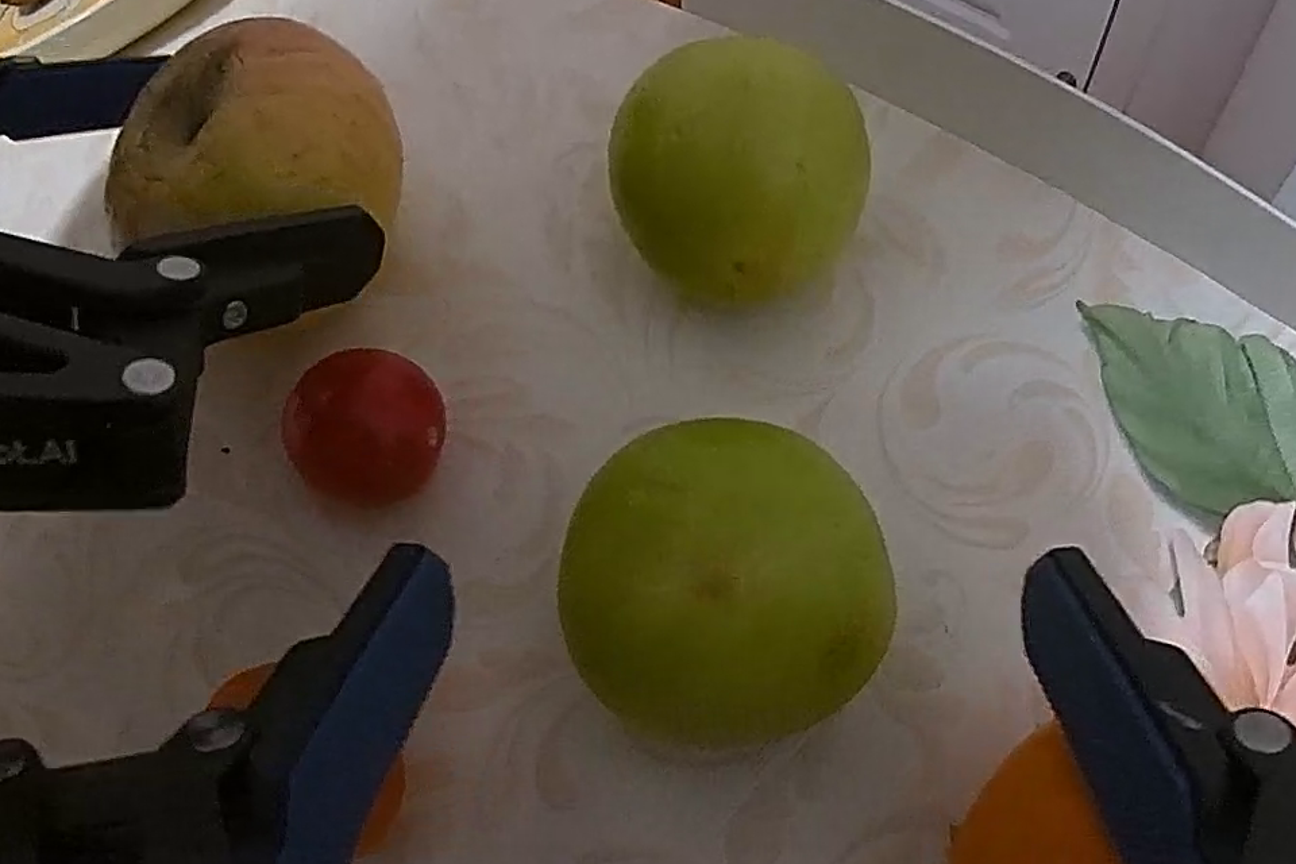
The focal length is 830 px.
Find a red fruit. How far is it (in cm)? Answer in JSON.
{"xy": [365, 415], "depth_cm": 13.8}
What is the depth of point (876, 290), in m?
0.18
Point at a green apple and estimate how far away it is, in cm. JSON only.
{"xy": [725, 578], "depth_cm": 10.2}
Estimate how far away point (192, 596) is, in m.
0.14
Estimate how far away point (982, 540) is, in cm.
15.0
